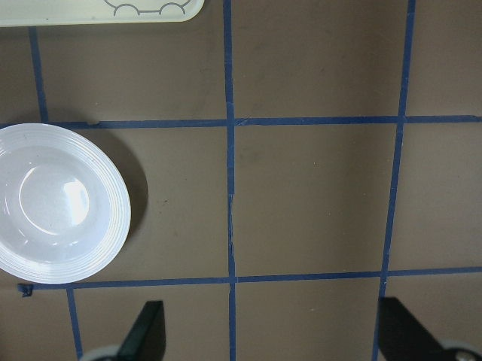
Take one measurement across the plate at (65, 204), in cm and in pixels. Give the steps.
Physical span ≈ 21.4 cm
Edges: (65, 129), (65, 282)
Apparent span = 282 - 129 = 153 px
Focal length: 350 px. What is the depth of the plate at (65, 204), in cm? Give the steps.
Distance from the camera = focal length · physical span / apparent span = 350 · 21.4 / 153 = 49.0 cm
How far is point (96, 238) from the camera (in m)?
0.486
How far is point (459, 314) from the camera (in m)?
0.575
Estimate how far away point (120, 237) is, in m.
0.477
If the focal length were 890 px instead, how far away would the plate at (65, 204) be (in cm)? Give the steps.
Distance from the camera = focal length · physical span / apparent span = 890 · 21.4 / 153 = 124.5 cm
